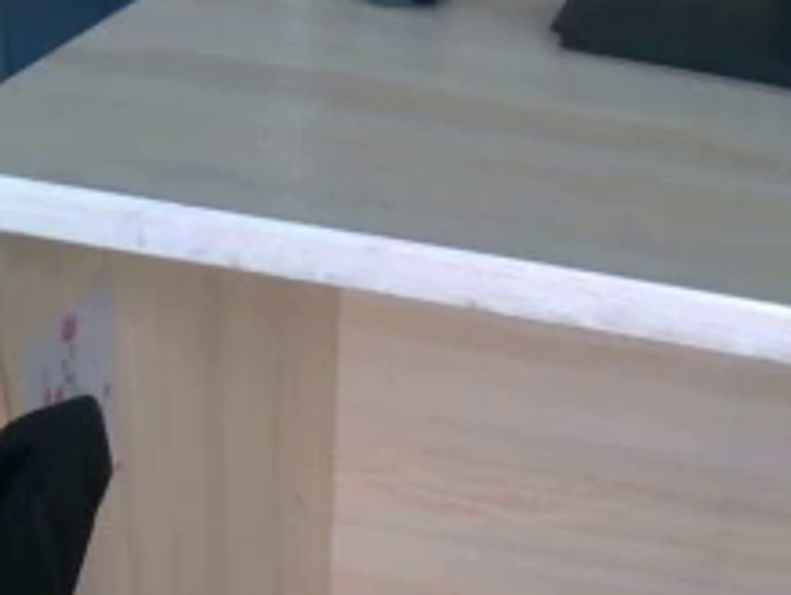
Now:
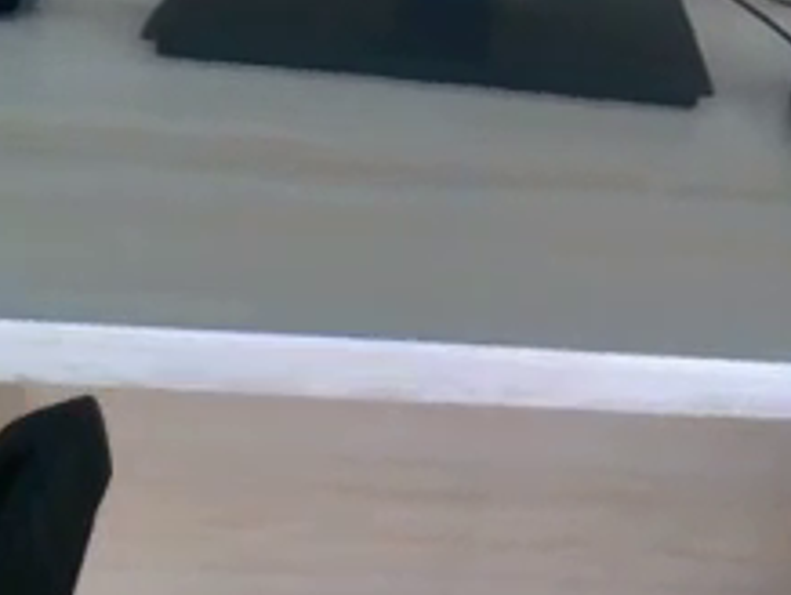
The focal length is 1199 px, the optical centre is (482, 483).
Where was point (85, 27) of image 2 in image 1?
[494, 19]
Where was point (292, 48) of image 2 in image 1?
[684, 51]
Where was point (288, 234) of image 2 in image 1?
[693, 211]
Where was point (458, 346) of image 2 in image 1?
out of view
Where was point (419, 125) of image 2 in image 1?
out of view
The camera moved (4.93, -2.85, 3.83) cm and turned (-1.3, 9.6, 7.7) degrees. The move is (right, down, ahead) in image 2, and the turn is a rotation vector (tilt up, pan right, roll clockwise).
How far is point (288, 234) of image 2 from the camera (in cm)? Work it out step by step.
In image 1: (693, 211)
Lens distortion: small
Without the rotation = (693, 211) rotated by (1.3, -9.6, -7.7) degrees = (451, 174)
Parallax in x = 451 - 288 = 163 px
Pixels from centre = 451 - 482 = -31 px
Depth = (focal length * move right - pixels from centre * move ahead) / parallax = (1199 * 4.93 - (-31) * 3.83) / 163 = (5911.07 - (-118.73)) / 163 = 6029.8 / 163 = 37.0 cm
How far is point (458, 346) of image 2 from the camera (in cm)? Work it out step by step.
In image 1: out of view, so can't triangulate
Depth by eye: about 33.1 cm
